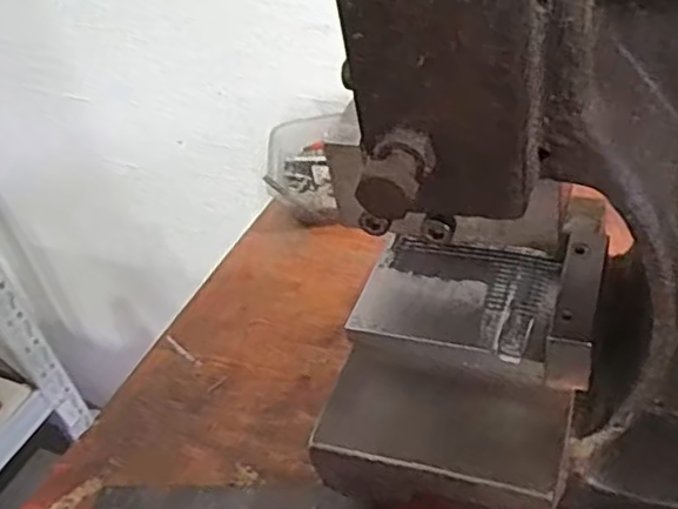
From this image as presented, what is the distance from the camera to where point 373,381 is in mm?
341

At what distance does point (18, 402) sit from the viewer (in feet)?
3.783

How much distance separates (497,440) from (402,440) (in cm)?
4.2

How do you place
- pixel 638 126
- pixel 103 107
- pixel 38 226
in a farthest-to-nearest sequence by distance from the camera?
pixel 38 226 → pixel 103 107 → pixel 638 126

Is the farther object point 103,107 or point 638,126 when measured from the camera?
point 103,107

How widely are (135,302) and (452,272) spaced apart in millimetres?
815

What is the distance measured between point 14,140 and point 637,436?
0.870 meters

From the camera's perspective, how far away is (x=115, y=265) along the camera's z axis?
106.5 centimetres

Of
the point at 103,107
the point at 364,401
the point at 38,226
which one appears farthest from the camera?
the point at 38,226

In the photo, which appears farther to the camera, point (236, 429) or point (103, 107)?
point (103, 107)

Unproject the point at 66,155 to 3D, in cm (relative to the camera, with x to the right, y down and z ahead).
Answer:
(-34.9, -12.9, 98.2)

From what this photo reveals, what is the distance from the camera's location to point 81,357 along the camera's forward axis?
1.158 meters

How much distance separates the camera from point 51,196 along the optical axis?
102.2 centimetres

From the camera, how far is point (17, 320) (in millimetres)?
1110

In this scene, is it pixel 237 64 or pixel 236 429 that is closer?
pixel 236 429

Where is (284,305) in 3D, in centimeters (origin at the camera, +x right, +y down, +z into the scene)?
(-3.7, 3.5, 52.4)

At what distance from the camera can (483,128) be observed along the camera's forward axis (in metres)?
0.214

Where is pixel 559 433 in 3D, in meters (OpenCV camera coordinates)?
(0.097, 0.078, 0.310)

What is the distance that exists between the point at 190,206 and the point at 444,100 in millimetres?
735

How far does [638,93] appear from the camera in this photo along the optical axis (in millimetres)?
245

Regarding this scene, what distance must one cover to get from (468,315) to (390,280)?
49 mm

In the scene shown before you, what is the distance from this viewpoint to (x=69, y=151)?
38.36 inches

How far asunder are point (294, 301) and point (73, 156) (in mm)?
571
